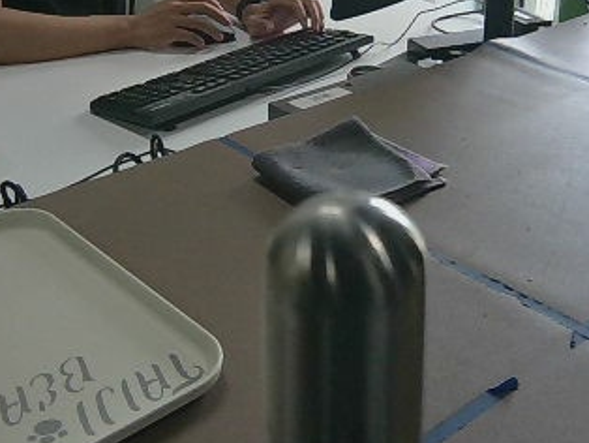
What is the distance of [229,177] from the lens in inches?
29.91

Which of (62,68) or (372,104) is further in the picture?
(62,68)

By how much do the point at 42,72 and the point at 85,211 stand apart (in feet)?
2.23

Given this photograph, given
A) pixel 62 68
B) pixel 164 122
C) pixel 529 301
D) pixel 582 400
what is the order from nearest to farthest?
pixel 582 400 → pixel 529 301 → pixel 164 122 → pixel 62 68

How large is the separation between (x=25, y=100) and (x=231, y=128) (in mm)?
317

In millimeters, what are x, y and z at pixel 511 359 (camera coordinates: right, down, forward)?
(131, 83, 539)

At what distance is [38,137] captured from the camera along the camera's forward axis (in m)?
1.09

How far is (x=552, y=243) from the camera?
2.164 feet

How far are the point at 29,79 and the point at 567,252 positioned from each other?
90.9 cm

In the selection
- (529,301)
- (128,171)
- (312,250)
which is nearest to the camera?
(312,250)

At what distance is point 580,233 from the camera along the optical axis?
670 millimetres

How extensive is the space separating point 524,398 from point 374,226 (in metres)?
0.42

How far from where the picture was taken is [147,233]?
67.5 centimetres

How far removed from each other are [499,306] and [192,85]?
27.35 inches

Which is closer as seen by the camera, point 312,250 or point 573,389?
point 312,250

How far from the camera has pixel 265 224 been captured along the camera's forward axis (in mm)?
685

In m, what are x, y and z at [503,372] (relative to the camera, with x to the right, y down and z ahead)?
(0.123, 0.089, 0.529)

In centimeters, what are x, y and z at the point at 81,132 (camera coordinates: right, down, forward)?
(-27.2, -11.4, 110.6)

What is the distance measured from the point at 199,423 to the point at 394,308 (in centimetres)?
39.5

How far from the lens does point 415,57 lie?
1.32m

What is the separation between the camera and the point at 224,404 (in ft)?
1.66

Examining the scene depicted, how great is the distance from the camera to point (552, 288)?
1.990 feet
